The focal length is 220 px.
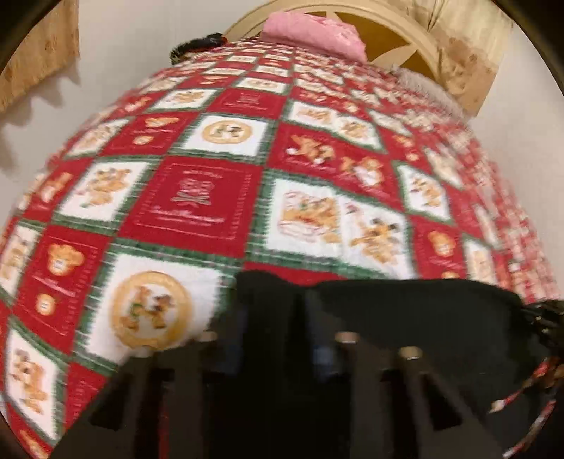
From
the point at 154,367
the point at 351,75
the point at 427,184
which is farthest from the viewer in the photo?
the point at 351,75

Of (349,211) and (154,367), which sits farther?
(349,211)

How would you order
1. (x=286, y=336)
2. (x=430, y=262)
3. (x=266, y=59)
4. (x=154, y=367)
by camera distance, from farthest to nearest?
(x=266, y=59) > (x=430, y=262) > (x=286, y=336) > (x=154, y=367)

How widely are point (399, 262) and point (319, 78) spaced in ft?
1.684

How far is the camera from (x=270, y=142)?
21.7cm

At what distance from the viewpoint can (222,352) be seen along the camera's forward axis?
0.069 metres

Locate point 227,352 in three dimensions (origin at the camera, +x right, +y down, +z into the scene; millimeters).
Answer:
(-17, 40, 69)

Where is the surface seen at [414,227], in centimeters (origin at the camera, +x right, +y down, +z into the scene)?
(14.2, -1.4, 18.9)

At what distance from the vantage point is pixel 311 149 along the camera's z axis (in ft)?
0.732

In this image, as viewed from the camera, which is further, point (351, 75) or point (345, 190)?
point (351, 75)

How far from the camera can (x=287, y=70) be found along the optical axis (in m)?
0.426

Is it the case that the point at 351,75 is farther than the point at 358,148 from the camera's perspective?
Yes

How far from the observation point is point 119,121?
0.211m

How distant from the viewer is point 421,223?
19.5 centimetres

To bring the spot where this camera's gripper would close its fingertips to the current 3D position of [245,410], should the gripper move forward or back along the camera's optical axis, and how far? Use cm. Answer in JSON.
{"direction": "back", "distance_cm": 4.0}

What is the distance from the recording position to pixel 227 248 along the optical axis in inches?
5.67

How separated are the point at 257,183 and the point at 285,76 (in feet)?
1.254

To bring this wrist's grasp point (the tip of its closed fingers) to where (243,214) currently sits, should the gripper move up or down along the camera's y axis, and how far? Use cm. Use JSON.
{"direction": "up", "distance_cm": 5.5}

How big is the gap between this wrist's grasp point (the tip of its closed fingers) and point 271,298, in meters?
0.002

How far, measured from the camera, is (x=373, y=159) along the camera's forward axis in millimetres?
237

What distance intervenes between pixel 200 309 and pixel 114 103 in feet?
1.376

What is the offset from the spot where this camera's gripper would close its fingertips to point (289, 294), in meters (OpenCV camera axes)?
(0.009, -0.002, 0.002)

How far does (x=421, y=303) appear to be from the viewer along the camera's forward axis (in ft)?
0.472

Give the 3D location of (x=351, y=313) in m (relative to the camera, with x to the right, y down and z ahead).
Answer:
(0.050, 0.048, 0.132)

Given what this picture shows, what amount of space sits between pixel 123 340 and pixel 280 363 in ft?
0.314

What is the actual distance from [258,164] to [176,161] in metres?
0.078

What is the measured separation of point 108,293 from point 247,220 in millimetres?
114
